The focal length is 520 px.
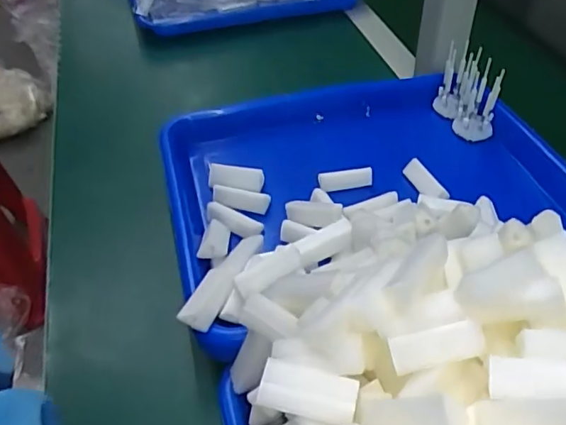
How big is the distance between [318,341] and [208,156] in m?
0.29

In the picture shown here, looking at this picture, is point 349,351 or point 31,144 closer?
point 349,351

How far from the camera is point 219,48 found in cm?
72.2

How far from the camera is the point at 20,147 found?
1.87 metres

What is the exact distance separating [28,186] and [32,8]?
599 mm

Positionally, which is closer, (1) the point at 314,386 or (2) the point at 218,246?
(1) the point at 314,386

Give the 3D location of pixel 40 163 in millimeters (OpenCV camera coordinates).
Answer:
(-808, -169, 1857)

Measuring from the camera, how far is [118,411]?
0.87 m

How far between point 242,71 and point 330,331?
0.54 meters

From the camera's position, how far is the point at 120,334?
883mm

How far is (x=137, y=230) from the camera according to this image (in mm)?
849

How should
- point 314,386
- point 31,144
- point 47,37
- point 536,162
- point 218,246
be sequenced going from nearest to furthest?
point 314,386
point 218,246
point 536,162
point 47,37
point 31,144

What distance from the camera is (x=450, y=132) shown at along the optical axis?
0.54m

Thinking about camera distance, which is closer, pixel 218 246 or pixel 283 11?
pixel 218 246

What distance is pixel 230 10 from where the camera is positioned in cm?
72.9

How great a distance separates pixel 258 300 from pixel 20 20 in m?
1.67

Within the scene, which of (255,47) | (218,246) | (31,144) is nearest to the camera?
(218,246)

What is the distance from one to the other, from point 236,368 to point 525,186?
1.139ft

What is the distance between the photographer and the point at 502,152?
508 millimetres

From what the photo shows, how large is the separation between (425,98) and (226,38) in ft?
1.08

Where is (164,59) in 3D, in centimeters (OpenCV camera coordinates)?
(-15.8, -20.7, 71.7)

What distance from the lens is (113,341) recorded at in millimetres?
883

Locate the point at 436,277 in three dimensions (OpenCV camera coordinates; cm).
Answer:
(8.0, 3.4, 26.5)
